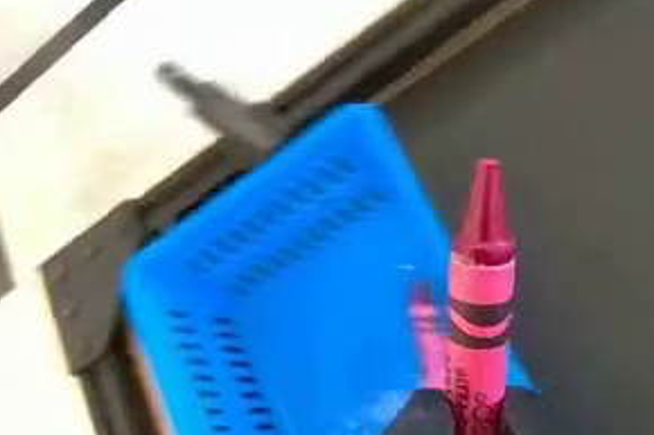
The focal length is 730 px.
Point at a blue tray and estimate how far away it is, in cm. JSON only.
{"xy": [267, 289], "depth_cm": 30.7}
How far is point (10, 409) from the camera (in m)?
0.361
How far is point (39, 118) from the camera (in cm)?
158.8
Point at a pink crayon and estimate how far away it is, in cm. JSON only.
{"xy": [483, 258], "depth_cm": 8.9}
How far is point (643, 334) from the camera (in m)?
0.250
